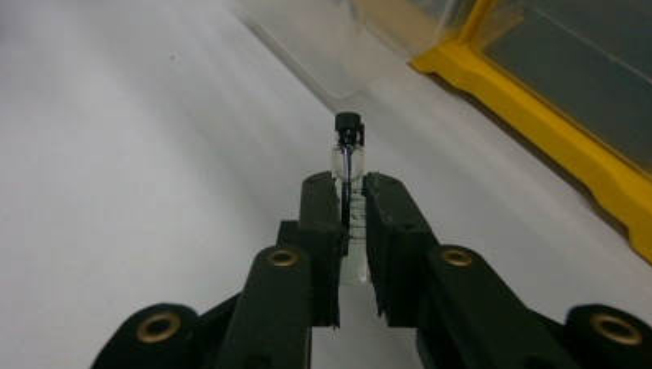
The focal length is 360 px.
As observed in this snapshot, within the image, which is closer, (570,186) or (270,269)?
(270,269)

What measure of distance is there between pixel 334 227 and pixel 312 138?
121mm

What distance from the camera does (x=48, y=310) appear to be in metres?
0.14

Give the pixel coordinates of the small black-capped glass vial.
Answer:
[348,153]

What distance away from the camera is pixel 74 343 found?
13.1 centimetres

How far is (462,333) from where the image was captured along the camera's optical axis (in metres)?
0.06

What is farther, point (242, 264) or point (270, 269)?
point (242, 264)

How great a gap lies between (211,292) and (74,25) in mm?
192

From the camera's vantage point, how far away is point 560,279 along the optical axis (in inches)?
6.41

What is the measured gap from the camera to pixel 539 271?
0.538ft

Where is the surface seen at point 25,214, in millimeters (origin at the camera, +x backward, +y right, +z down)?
(-153, -132, 13)

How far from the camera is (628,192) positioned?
16.1 centimetres

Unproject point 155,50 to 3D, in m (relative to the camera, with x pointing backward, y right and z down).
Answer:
(-0.211, -0.103, -0.081)

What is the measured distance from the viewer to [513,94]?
0.603ft

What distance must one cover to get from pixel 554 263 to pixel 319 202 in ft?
0.46

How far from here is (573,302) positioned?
0.16 meters

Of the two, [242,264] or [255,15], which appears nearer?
[242,264]

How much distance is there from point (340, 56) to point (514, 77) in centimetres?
9.9
